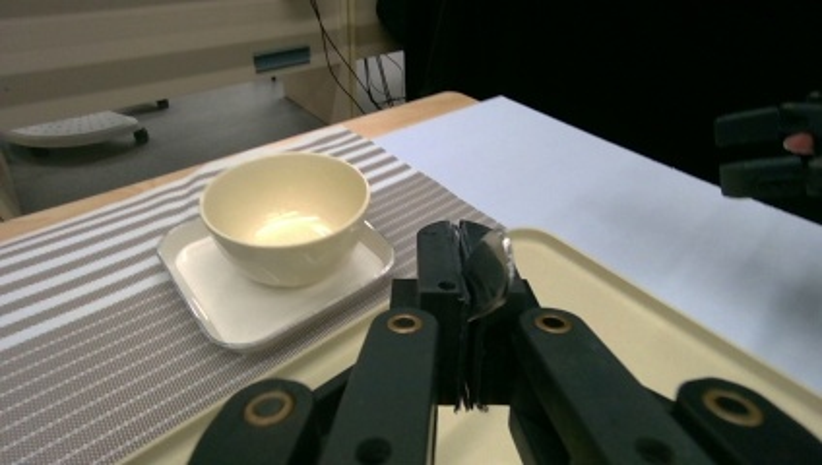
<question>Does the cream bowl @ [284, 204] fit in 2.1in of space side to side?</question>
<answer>No</answer>
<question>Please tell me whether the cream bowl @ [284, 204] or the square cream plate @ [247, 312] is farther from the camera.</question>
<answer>The cream bowl</answer>
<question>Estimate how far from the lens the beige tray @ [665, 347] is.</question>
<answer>29.9cm</answer>
